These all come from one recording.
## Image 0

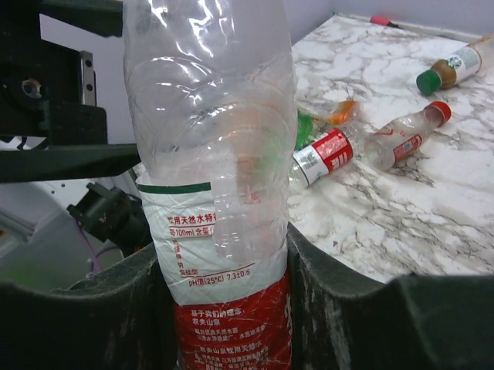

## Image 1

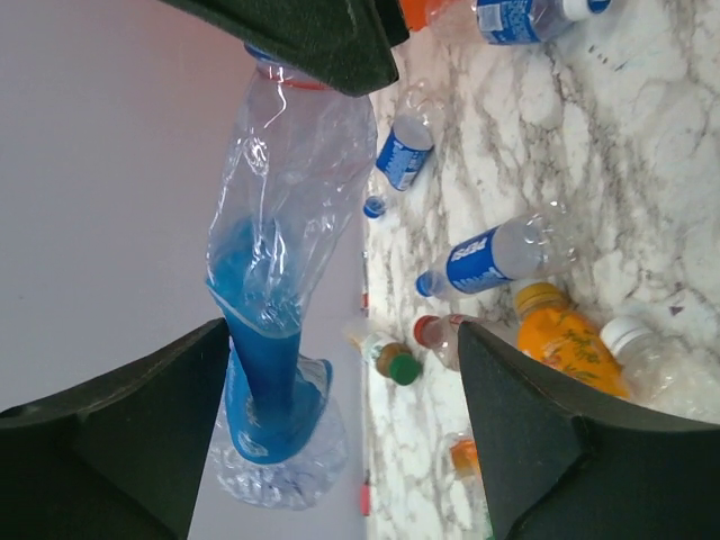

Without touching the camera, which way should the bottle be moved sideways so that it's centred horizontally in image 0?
left
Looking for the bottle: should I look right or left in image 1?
right
